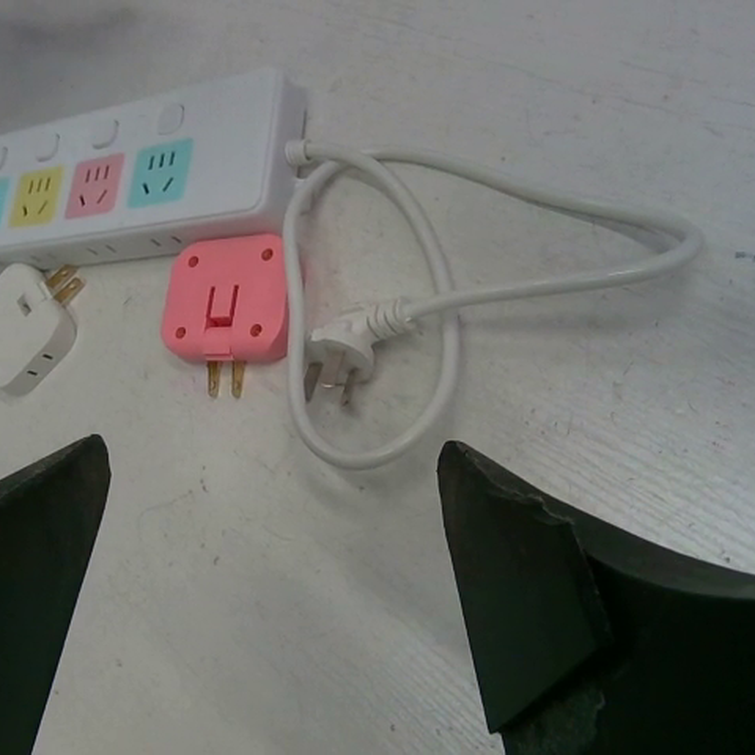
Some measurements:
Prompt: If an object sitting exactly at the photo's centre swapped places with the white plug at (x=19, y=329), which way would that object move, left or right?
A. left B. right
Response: A

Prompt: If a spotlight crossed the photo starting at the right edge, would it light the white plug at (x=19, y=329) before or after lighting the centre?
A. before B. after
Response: B

